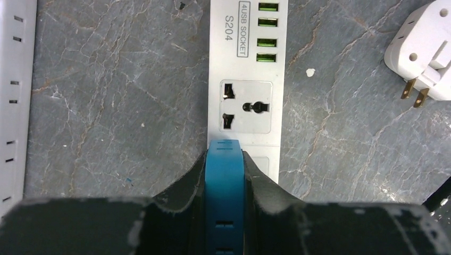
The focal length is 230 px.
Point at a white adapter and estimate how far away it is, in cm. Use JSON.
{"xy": [417, 58], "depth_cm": 16.5}
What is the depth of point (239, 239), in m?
0.10
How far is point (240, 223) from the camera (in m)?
0.10
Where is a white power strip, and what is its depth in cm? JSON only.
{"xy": [248, 22], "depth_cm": 14.4}
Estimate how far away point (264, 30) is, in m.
0.14
